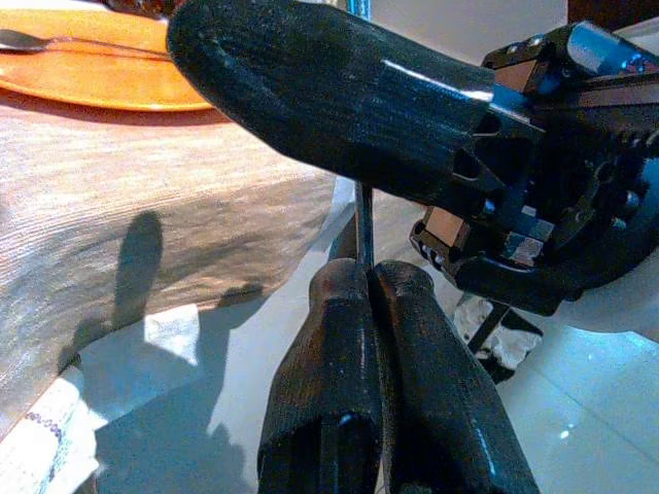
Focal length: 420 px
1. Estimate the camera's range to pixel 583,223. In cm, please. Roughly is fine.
9 cm.
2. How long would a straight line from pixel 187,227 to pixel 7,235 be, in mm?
75 mm.
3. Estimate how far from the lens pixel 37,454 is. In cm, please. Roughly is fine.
19 cm.
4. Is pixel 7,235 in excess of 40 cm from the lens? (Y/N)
N.
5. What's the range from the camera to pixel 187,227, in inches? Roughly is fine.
8 in.
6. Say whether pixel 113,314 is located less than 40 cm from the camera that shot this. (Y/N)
Y.
